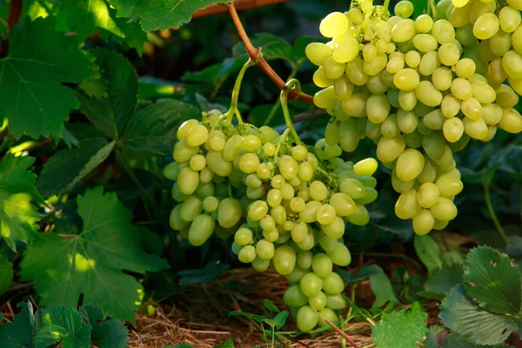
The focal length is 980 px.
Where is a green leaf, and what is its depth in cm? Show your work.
Pixel: (92, 258)
Opposite edges: (35, 286), (144, 230)
Span in the image = sqrt((144 - 35)^2 + (286 - 230)^2) = 123 px
True span: about 10.6 cm
Distance = focal length * true span / span in the image = 980 * 10.6 / 123 = 84.5 cm
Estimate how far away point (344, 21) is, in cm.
69.3
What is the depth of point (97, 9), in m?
0.841
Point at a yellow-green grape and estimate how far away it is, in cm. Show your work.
Pixel: (409, 164)
Opposite edges: (400, 178), (418, 150)
Span in the image = sqrt((418 - 400)^2 + (178 - 150)^2) = 33 px
True span: about 2.3 cm
Distance = focal length * true span / span in the image = 980 * 2.3 / 33 = 68.3 cm
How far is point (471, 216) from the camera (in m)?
1.030
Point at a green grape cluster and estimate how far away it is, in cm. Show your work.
Pixel: (271, 204)
Opposite edges: (177, 133), (348, 262)
Span in the image = sqrt((348 - 177)^2 + (262 - 133)^2) = 214 px
True span: about 16.7 cm
Distance = focal length * true span / span in the image = 980 * 16.7 / 214 = 76.5 cm
